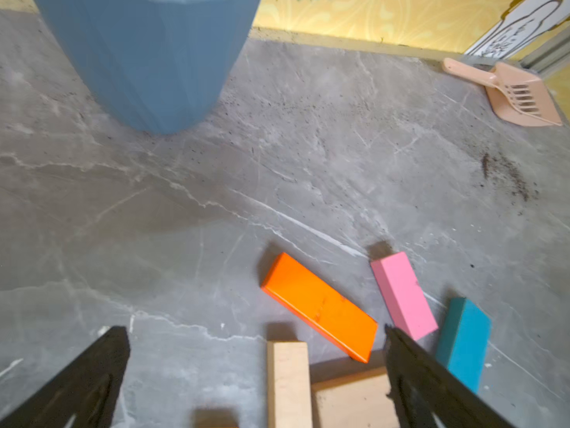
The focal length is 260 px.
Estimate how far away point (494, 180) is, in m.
0.32
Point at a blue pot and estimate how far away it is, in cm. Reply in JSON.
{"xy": [151, 48], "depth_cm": 12.9}
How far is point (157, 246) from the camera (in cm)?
18.7
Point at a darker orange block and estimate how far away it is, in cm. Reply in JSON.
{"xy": [307, 295], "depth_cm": 19.3}
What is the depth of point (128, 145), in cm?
20.8
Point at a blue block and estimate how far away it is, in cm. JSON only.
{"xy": [465, 331], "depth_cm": 21.9}
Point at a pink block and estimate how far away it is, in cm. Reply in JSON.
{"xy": [402, 294], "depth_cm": 21.6}
